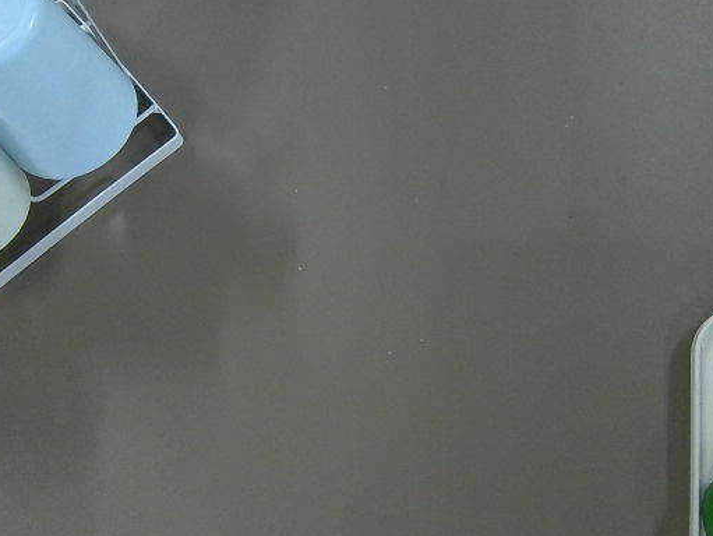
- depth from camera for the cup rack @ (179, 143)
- Approx. 41.2 cm.
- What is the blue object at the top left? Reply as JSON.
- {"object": "cup"}
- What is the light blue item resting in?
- It is resting in a white wire rack.
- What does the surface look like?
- It is a plain, smooth grey-brown surface with a few tiny specks.
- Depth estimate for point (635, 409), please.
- Approx. 40.8 cm.
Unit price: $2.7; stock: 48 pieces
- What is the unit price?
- $2.7
